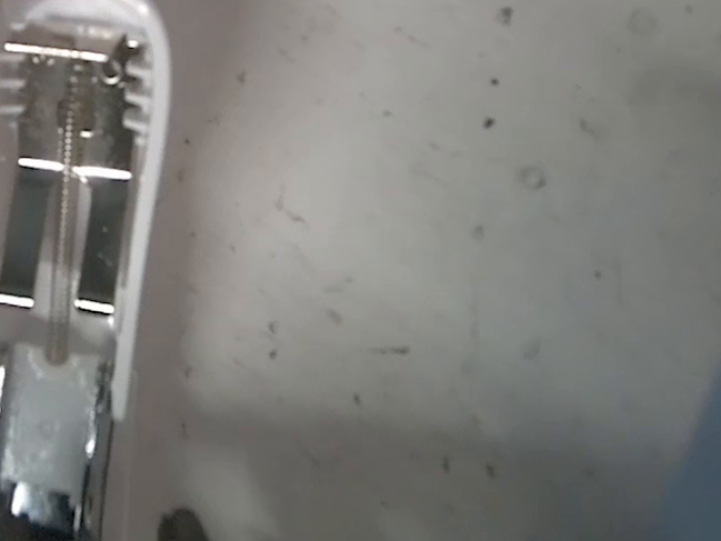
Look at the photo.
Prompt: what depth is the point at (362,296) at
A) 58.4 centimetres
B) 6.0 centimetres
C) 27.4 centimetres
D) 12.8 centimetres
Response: D

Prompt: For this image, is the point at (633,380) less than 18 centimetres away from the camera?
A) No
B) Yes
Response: B

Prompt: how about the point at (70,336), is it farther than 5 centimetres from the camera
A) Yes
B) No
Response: A

